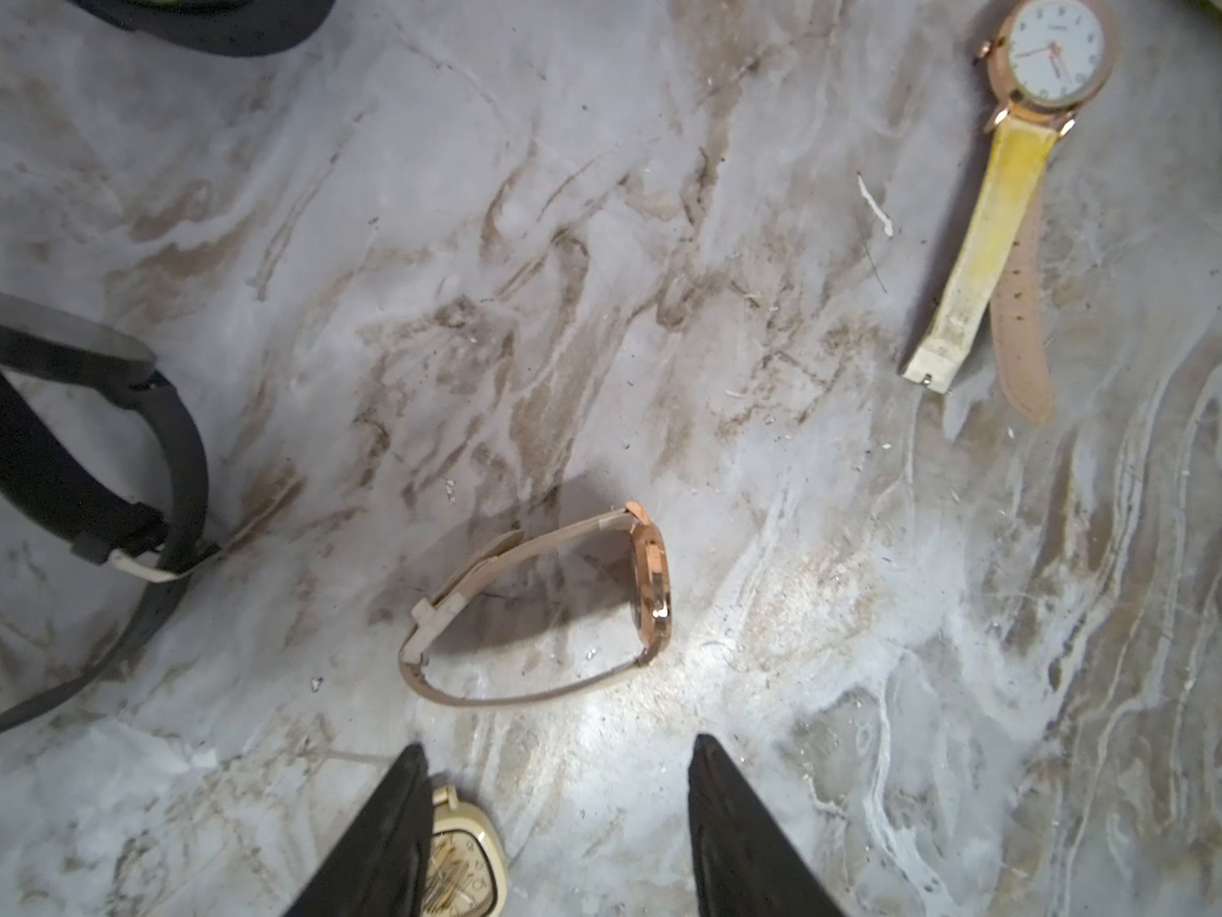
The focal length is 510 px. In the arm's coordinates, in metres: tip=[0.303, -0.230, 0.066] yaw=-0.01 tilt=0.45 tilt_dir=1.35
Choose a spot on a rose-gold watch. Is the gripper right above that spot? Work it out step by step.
Rose-gold watch: pixel (652, 586)
Going straight down, the gripper lands at: (532, 656)
Gap right in the image ~ 0.027 m
Gap up in the image ~ 0.025 m
Image right, in the arm's axes = (cos(yaw), sin(yaw)) = (cos(-0.01), sin(-0.01)) = (1.000, -0.010)
Image up, in the arm's axes = (-sin(yaw), cos(yaw)) = (0.010, 1.000)
Move = gap right * image right + gap up * image up = 0.027 * (1.000, -0.010) + 0.025 * (0.010, 1.000) = (0.027, 0.025) m
Goal = tip + move = (0.303, -0.230) + (0.027, 0.025) = (0.330, -0.205) m
Length of the move = sqrt(0.027**2 + 0.025**2) = 0.037 m
Lined up (within 0.02 m)? 0.037 >= 0.02, so no
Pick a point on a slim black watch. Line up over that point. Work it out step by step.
Slim black watch: pixel (26, 341)
Going straight down, the gripper lands at: (532, 656)
Gap right in the image ~ -0.101 m
Gap up in the image ~ 0.076 m
Image right, in the arm's axes = (cos(yaw), sin(yaw)) = (cos(-0.01), sin(-0.01)) = (1.000, -0.010)
Image up, in the arm's axes = (-sin(yaw), cos(yaw)) = (0.010, 1.000)
Move = gap right * image right + gap up * image up = -0.101 * (1.000, -0.010) + 0.076 * (0.010, 1.000) = (-0.100, 0.077) m
Goal = tip + move = (0.303, -0.230) + (-0.100, 0.077) = (0.203, -0.153) m
Length of the move = sqrt((-0.100)**2 + 0.077**2) = 0.126 m
Lined up before the move (within 0.02 m)? 0.126 >= 0.02, so no
